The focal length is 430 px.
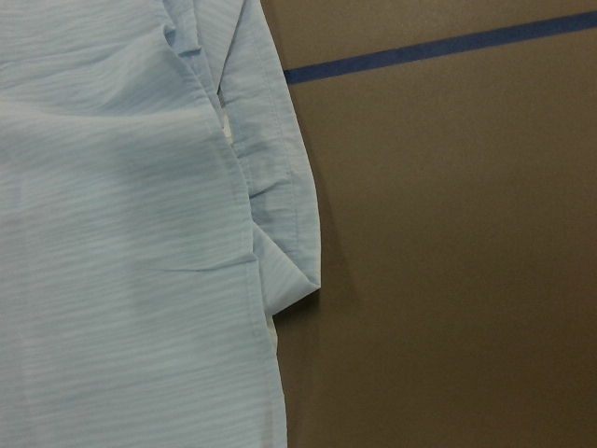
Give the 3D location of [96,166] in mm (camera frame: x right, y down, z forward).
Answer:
(-128, -35, 273)

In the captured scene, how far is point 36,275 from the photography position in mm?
268

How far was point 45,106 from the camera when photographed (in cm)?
28.9

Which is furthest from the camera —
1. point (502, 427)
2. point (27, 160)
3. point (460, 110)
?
point (27, 160)

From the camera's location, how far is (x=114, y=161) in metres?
0.272

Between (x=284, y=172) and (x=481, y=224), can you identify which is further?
(x=284, y=172)

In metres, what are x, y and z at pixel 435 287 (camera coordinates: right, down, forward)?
(0.073, 0.035, 0.234)

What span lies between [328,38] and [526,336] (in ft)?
0.665

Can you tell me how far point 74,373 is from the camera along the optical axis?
25.5 cm

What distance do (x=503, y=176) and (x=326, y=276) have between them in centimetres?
11.2

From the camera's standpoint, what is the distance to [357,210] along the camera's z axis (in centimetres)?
24.7

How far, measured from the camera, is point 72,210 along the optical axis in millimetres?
271

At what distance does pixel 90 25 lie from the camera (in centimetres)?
29.5

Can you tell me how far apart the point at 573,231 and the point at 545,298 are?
39 mm

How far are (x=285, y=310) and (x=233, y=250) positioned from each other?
46 millimetres

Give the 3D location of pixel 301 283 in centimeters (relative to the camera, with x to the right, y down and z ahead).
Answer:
(0.1, 3.3, 23.2)

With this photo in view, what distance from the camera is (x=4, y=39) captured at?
0.305 meters

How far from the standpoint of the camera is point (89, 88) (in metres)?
0.287

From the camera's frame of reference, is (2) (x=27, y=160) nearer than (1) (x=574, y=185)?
No

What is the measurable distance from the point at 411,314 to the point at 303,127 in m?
0.124

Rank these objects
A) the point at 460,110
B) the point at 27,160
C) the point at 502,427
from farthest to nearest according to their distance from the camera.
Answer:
1. the point at 27,160
2. the point at 460,110
3. the point at 502,427

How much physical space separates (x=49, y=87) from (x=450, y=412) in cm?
31.9
